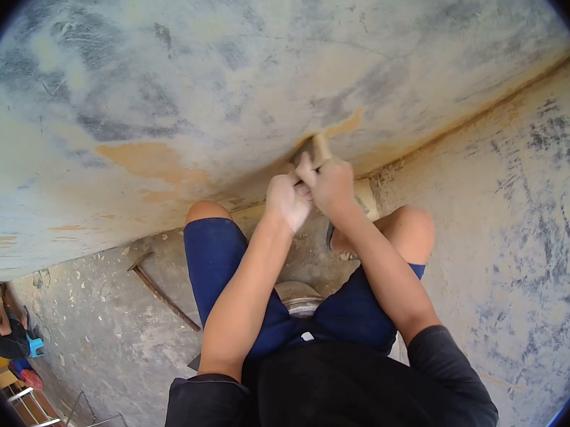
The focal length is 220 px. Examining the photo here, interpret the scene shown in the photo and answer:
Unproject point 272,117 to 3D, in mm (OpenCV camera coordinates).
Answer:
(-14, -106, 226)

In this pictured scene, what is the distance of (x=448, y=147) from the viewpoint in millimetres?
419

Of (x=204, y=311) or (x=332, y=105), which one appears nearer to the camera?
(x=332, y=105)

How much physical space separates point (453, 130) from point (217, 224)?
560mm

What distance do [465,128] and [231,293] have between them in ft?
1.944

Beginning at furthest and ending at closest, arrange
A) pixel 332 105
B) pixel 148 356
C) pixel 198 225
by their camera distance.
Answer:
pixel 148 356, pixel 198 225, pixel 332 105

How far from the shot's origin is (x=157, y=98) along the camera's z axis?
0.434 ft

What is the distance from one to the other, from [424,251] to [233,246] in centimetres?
36.2

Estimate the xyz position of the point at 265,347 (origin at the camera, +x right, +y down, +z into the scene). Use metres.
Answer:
(-0.037, 0.256, 0.361)

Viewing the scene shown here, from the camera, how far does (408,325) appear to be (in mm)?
307

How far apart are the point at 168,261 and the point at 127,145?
0.800 meters

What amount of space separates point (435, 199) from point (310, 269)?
0.560m

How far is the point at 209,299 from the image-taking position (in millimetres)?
340

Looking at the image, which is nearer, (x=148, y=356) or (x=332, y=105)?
(x=332, y=105)

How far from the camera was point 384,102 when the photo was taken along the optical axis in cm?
23.8

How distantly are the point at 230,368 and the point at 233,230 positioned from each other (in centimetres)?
23.2

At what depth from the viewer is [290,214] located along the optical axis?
0.347 meters

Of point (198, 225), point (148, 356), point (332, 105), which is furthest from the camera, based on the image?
point (148, 356)

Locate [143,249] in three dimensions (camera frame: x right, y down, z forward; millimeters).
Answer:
(-651, 165, 845)

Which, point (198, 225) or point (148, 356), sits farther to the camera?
point (148, 356)

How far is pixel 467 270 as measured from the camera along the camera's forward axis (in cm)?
43.1

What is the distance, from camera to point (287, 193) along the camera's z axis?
1.127ft

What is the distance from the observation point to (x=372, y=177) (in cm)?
86.0
